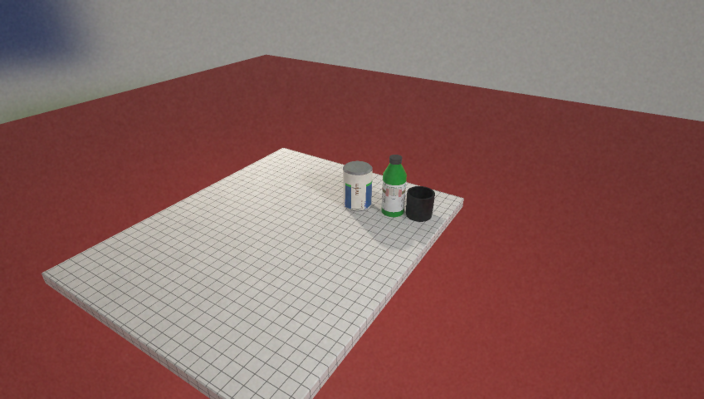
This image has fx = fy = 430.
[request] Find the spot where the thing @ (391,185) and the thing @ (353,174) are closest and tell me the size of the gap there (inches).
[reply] Around 1.2 inches
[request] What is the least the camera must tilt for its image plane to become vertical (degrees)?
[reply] Around 30 degrees
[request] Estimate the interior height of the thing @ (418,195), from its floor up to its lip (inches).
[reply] Around 2.4 inches
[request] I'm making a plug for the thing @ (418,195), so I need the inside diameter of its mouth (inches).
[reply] Around 2.3 inches
